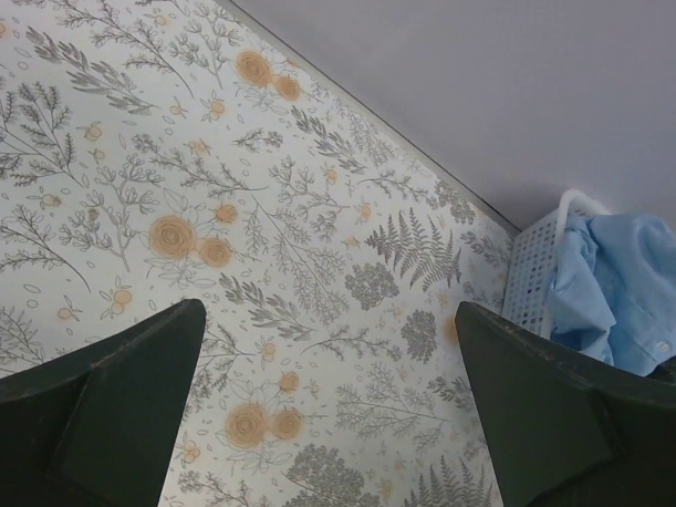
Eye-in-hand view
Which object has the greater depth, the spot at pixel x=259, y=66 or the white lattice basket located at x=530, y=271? Farther: the white lattice basket located at x=530, y=271
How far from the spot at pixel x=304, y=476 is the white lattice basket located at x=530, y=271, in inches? Somewhere around 14.7 in.
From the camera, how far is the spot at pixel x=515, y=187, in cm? Approximately 60.8 cm.
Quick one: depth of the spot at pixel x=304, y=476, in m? That's 0.411 m.
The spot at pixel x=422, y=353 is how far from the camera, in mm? 515 mm or so.
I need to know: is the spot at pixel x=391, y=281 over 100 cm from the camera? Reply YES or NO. NO
